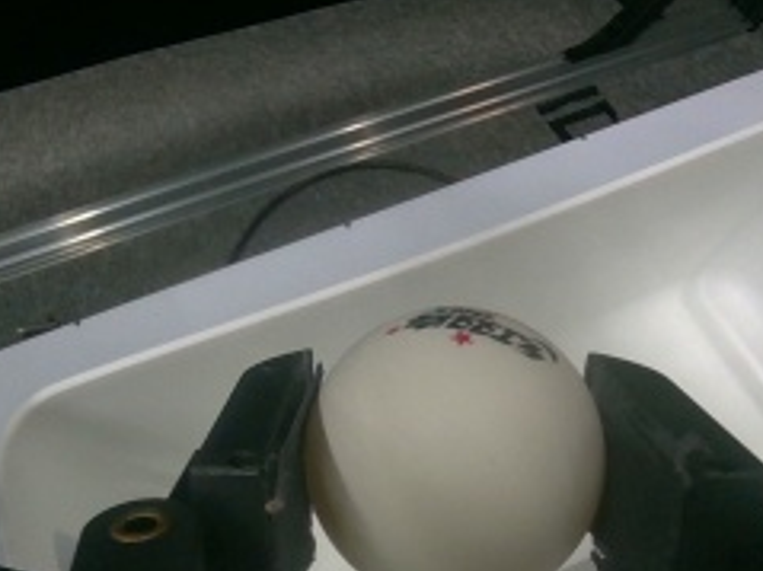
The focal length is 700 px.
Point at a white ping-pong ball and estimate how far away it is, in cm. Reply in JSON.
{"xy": [451, 438], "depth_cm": 8.0}
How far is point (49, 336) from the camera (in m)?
0.296
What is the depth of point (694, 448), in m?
0.075
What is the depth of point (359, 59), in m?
1.276
